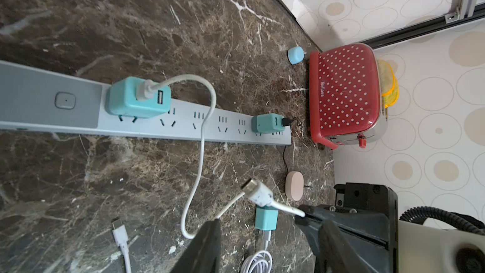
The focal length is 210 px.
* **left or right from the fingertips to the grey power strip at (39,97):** Left.
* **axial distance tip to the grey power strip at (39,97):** 0.087 m.
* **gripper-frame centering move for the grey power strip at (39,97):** 0.177 m to the left, 0.025 m up.
